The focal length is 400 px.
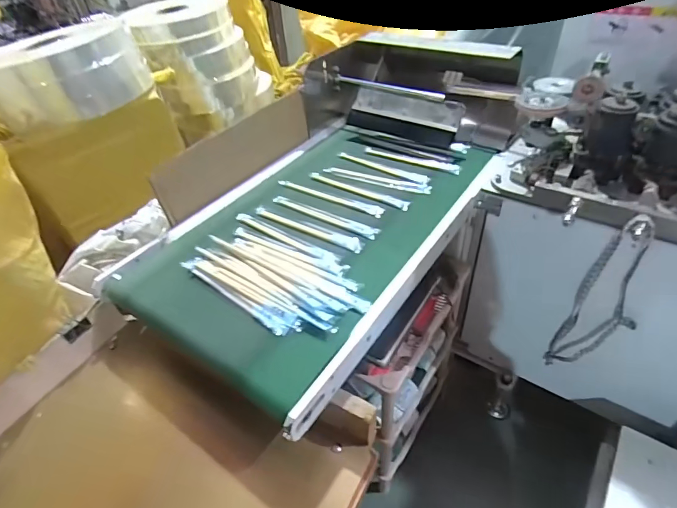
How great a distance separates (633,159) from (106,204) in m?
1.259

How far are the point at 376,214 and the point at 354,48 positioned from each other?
19.92 inches

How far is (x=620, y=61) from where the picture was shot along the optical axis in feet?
2.736

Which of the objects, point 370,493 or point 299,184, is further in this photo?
point 370,493

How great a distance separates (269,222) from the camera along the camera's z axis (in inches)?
28.41

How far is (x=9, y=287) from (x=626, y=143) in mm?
988

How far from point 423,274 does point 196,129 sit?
1325mm

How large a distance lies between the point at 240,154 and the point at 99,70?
508mm

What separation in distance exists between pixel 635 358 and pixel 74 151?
141.2 cm

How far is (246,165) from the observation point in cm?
85.4

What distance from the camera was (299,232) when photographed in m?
0.694

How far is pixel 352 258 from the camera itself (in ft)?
2.102

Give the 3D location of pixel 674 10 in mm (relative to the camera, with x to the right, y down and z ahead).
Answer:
(623, -450, 746)

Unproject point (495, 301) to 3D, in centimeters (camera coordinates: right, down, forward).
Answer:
(36.1, 10.8, 92.3)

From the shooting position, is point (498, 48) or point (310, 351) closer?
point (310, 351)

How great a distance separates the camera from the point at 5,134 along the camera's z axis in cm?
89.9

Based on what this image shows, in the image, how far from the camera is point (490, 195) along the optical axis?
0.771 metres

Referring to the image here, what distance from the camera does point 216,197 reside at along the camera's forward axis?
811 mm

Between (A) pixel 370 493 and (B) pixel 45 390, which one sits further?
(A) pixel 370 493

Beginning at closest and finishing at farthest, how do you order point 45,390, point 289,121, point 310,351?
point 310,351
point 45,390
point 289,121

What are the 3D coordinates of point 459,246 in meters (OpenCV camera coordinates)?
(0.245, -0.016, 0.814)

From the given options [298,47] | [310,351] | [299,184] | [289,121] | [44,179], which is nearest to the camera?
[310,351]

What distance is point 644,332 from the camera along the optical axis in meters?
0.837
